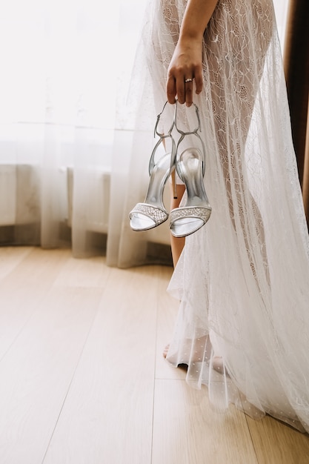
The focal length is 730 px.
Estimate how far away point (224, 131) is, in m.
1.775
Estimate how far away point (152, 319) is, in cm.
234.4
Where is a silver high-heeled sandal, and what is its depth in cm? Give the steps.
Location: (193, 187)
Opposite edges: (189, 233), (193, 103)
Size in pixels = √((193 - 189)² + (233 - 103)²) = 130 px
Real size ≈ 31.0 cm
Depth = focal length · real size / size in pixels = 730 · 31.0 / 130 = 174.1 cm
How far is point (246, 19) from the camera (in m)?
1.726
